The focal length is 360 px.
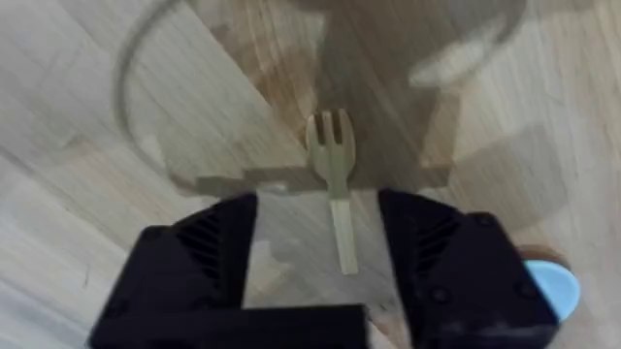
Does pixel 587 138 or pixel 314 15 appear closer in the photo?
pixel 314 15

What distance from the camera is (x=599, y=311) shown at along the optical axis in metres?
0.260

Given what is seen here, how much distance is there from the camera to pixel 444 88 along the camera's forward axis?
6.89 inches

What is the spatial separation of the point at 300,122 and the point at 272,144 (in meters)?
0.020

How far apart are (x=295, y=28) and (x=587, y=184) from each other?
0.611 feet

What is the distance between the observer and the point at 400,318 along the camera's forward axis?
26.2cm

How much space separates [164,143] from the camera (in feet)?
0.620

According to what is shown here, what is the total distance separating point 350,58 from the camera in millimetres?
167

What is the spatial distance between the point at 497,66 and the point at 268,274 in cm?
18.2

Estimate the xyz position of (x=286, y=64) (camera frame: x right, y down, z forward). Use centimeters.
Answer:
(-1.3, -5.0, 16.8)

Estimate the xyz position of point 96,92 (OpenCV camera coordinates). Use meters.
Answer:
(-0.108, -0.038, 0.175)

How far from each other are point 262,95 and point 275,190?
0.185ft

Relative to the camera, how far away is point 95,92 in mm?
175

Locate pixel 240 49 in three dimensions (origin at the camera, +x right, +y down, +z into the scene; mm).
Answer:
(-35, -56, 165)

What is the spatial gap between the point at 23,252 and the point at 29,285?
0.103 ft

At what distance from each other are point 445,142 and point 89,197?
204 millimetres

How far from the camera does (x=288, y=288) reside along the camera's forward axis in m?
0.245

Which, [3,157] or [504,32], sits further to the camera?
[3,157]

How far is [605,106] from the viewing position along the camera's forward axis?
7.11 inches

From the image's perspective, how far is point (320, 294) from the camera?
0.249m
